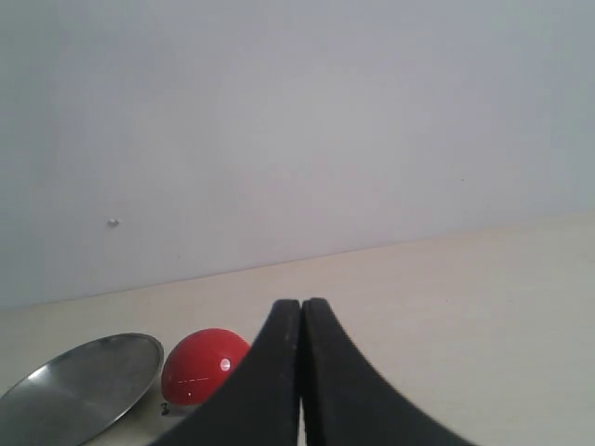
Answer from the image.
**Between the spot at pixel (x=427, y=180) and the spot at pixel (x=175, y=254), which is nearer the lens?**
spot at pixel (x=427, y=180)

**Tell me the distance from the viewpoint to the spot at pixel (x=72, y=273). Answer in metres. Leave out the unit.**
0.808

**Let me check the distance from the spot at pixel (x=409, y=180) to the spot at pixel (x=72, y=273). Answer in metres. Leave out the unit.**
0.595

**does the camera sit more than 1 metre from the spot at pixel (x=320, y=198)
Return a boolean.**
False

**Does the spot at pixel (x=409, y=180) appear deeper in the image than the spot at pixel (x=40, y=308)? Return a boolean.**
False

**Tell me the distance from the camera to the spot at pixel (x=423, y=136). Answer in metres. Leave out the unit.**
0.632

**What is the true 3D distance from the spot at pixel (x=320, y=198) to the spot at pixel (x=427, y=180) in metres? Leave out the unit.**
0.156

